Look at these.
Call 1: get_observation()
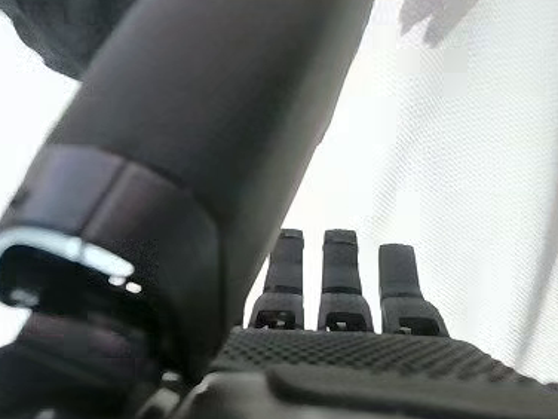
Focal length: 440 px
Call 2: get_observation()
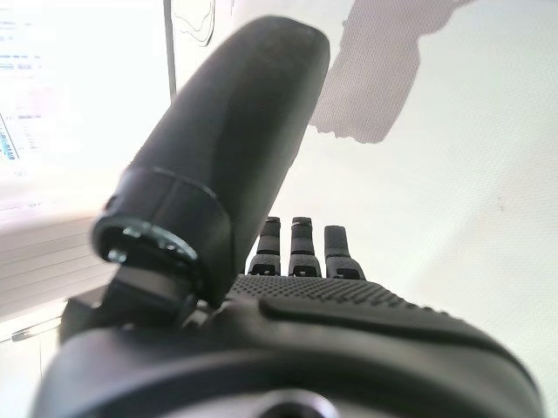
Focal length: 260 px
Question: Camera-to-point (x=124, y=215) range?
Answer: That's 4.8 centimetres.

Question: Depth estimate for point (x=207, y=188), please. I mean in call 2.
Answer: Maybe 5.2 centimetres.

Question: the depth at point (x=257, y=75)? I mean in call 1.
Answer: Depth: 6.1 centimetres.

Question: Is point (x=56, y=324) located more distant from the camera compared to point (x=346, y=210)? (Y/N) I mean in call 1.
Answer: N

